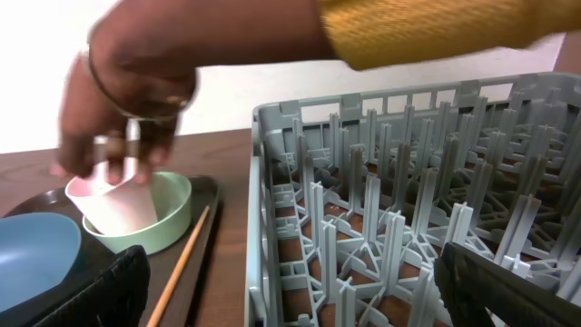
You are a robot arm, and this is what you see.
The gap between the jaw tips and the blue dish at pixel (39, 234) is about 382 mm.
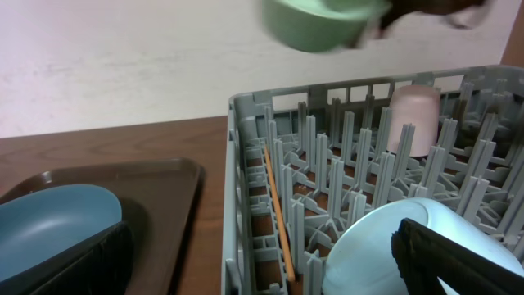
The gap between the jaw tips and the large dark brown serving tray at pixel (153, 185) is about 371 mm.
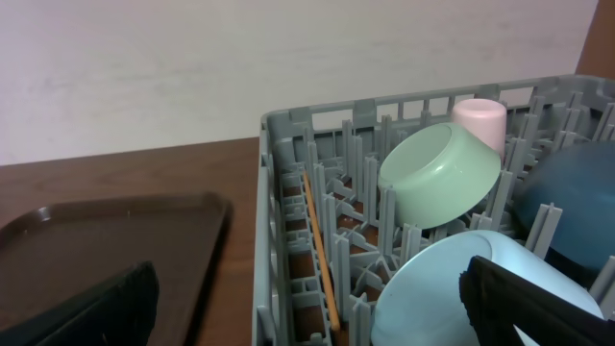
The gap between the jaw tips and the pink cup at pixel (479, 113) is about 340 mm.
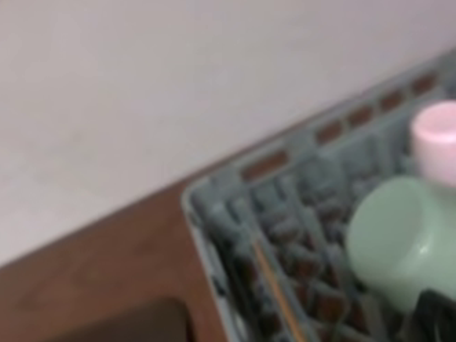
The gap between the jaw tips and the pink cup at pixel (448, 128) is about 397 mm.
